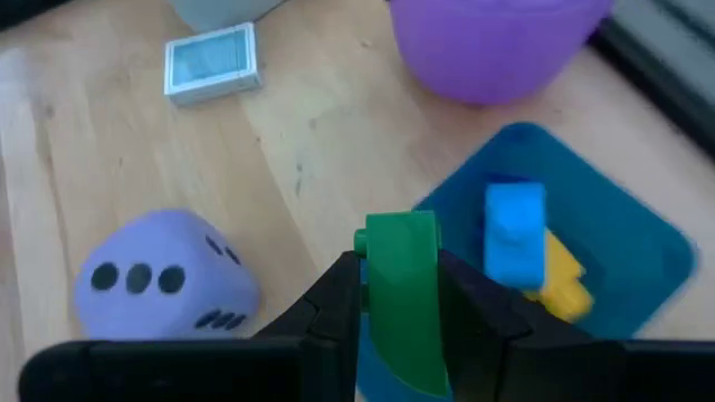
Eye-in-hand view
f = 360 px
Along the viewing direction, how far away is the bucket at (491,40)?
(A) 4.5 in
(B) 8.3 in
B
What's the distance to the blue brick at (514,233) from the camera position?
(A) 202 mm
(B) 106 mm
A
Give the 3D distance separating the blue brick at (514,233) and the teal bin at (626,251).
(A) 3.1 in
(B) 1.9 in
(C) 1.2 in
A
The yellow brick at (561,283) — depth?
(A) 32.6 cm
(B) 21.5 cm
B
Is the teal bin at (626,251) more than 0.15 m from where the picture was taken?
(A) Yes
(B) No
A
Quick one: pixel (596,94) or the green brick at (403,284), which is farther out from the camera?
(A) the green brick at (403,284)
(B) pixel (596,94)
B
